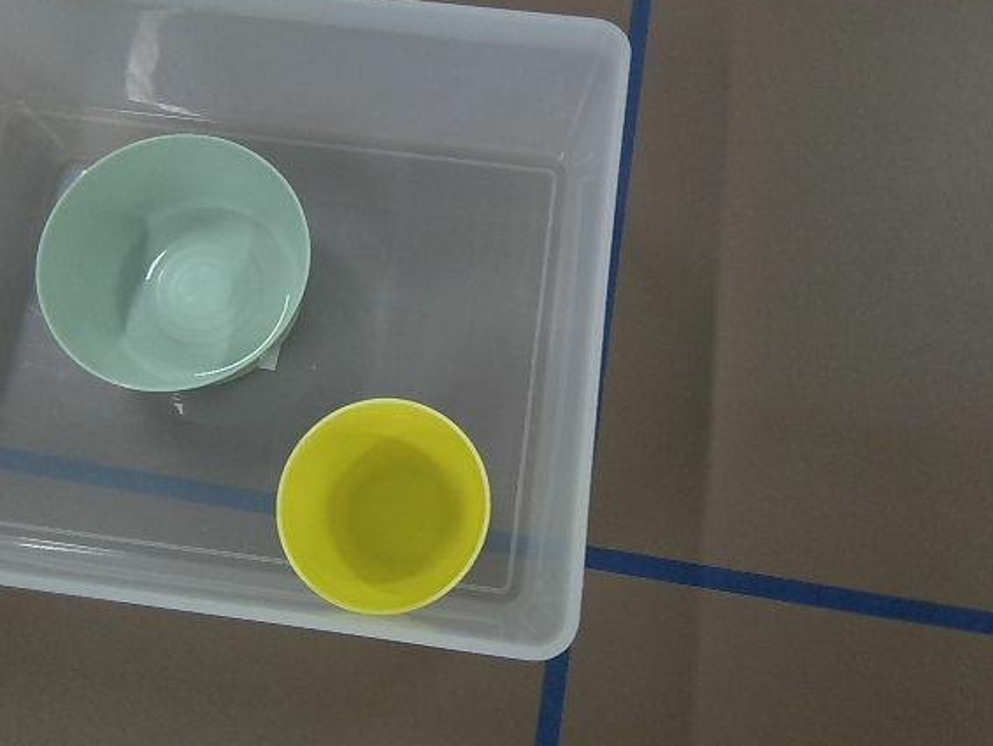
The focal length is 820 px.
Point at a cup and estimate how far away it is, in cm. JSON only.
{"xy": [385, 508], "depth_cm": 37.0}
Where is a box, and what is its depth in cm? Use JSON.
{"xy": [325, 30], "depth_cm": 34.4}
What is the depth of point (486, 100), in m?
0.373
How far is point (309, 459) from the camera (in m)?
0.313
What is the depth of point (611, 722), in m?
0.350
